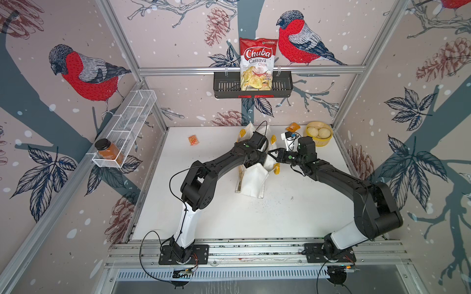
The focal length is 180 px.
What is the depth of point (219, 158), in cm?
61.1
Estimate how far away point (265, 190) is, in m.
0.931
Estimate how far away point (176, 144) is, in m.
1.145
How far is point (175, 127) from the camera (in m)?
1.269
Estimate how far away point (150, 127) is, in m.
1.121
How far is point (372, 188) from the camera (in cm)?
49.1
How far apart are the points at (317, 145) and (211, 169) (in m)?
0.794
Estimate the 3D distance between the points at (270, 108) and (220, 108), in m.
0.331
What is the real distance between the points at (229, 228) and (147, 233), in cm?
35.8
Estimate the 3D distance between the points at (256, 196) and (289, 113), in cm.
62.3
